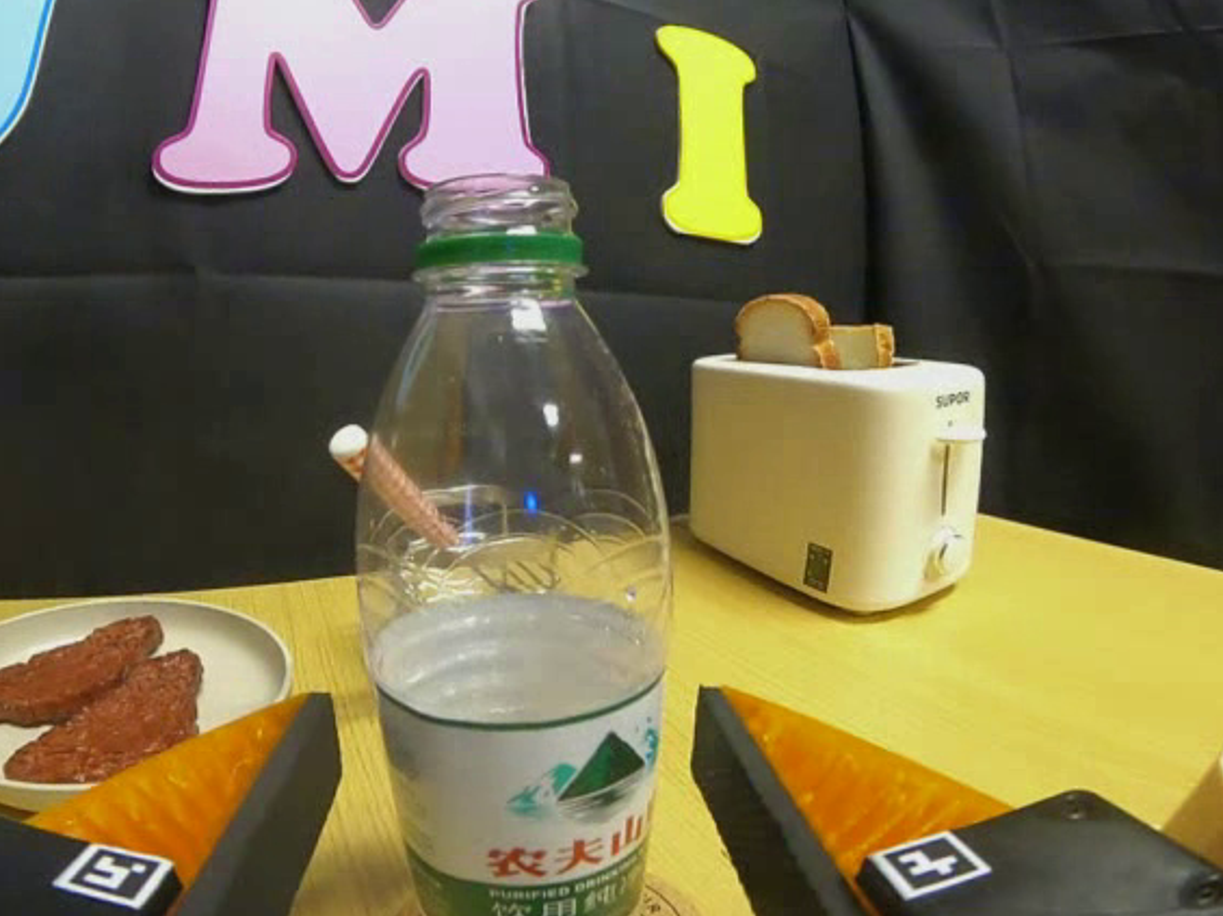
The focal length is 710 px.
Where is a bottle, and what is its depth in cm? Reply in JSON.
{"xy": [514, 583], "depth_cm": 11.7}
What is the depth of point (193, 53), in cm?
44.6
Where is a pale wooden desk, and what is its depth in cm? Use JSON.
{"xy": [1027, 670], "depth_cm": 29.2}
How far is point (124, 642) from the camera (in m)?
0.316
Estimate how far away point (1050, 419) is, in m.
0.752
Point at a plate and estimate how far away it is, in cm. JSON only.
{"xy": [239, 652], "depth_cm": 32.9}
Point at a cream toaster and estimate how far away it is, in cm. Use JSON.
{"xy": [843, 475], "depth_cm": 37.8}
